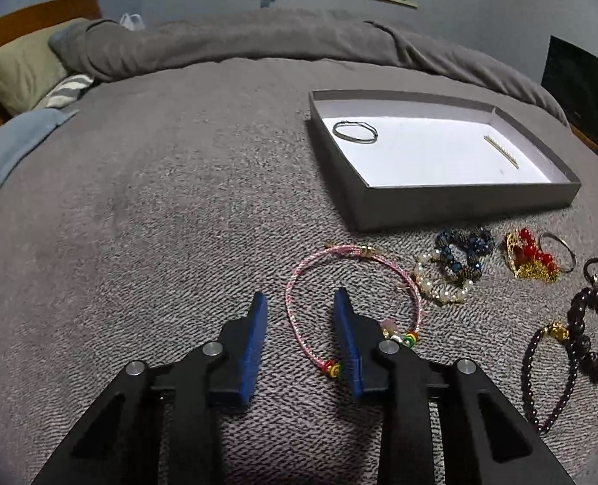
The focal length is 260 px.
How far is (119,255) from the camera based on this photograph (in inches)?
5.87

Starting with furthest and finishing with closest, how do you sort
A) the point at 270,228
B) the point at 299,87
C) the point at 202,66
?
1. the point at 202,66
2. the point at 299,87
3. the point at 270,228

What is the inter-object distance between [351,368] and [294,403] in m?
0.04

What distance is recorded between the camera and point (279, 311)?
12.7cm

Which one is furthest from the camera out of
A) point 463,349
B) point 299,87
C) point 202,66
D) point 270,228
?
point 202,66

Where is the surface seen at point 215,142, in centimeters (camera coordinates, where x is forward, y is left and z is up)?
(24.0, 8.4, 9.9)

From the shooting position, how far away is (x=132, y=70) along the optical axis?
21.00 inches

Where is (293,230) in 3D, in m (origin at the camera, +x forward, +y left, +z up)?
(0.164, 0.004, 0.007)

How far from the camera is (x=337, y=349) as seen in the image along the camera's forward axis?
0.11m

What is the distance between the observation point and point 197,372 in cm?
6.7

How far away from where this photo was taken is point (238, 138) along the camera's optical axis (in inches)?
9.64

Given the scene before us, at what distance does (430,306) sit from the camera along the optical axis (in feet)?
0.42

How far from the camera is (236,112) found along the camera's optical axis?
29.3 centimetres

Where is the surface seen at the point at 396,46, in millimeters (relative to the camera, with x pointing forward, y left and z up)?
(508, -253, 508)

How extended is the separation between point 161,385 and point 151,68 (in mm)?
809

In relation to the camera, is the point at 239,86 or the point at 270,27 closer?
the point at 239,86

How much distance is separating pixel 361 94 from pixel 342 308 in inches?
10.40

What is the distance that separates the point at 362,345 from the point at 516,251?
0.15 m

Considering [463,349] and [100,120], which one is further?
[100,120]

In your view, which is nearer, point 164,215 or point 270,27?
point 164,215

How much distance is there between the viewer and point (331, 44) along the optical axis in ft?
1.69

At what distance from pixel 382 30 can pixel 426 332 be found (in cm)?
74.9

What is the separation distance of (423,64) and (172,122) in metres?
0.63
